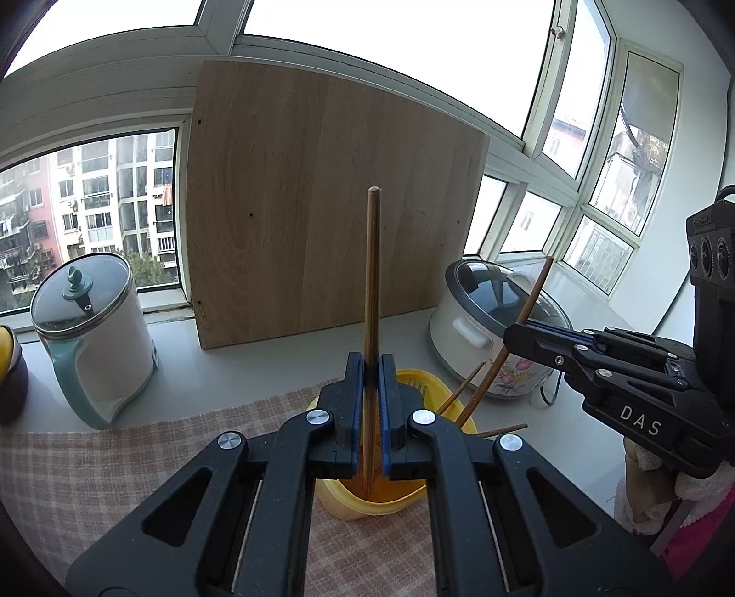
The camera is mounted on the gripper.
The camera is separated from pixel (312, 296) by 453 mm.
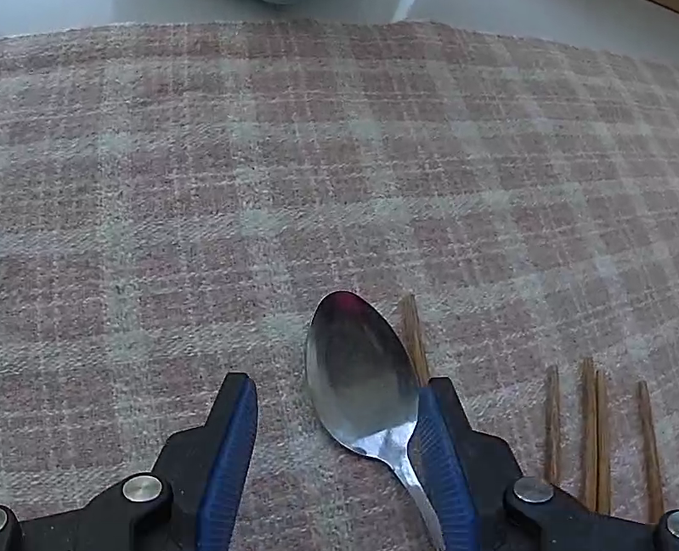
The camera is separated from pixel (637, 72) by 303 mm.
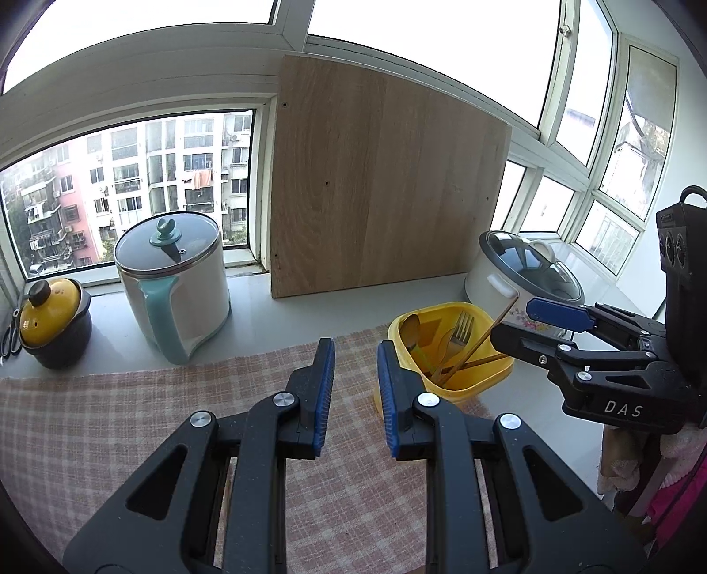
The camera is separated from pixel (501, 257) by 468 mm.
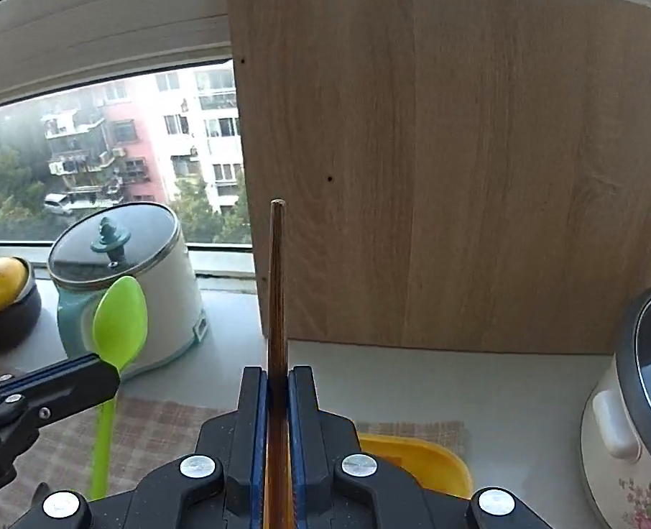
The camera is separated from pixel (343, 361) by 510 mm.
